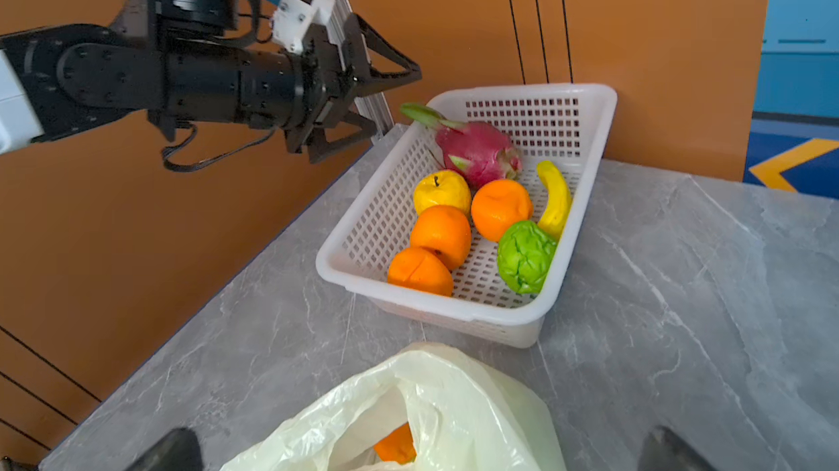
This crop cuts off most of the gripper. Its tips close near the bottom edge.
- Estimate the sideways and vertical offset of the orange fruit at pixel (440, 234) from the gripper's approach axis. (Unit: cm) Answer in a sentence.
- The alignment correction needed for the orange fruit at pixel (440, 234) in the gripper's own frame is 2.1 cm right and 18.9 cm down.
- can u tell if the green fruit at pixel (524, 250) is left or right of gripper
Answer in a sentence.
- The green fruit at pixel (524, 250) is positioned to the gripper's right.
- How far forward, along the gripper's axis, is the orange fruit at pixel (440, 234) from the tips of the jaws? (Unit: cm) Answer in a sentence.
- The approach-axis offset between the TCP and the orange fruit at pixel (440, 234) is 39.8 cm.
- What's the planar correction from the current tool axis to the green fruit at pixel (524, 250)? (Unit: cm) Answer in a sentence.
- The sideways and vertical offset from the gripper's axis to the green fruit at pixel (524, 250) is 10.6 cm right and 16.9 cm down.
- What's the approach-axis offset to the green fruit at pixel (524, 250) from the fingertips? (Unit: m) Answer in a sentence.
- Depth-wise, along the approach, the green fruit at pixel (524, 250) lies in front of the fingers by 0.334 m.
